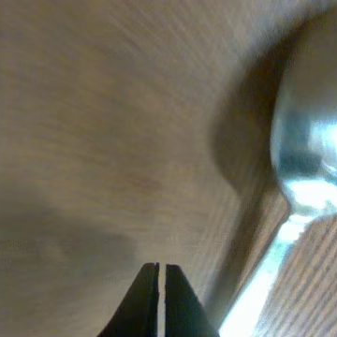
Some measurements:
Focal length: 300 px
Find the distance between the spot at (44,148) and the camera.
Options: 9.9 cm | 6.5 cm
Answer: 9.9 cm
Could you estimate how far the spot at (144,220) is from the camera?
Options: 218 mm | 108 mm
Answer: 108 mm
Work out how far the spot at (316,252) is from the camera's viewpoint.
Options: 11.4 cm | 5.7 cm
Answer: 11.4 cm
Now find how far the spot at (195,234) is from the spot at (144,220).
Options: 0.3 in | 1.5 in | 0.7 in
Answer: 0.7 in
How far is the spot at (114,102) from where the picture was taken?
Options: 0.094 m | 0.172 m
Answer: 0.094 m
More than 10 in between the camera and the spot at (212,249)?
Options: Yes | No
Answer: No
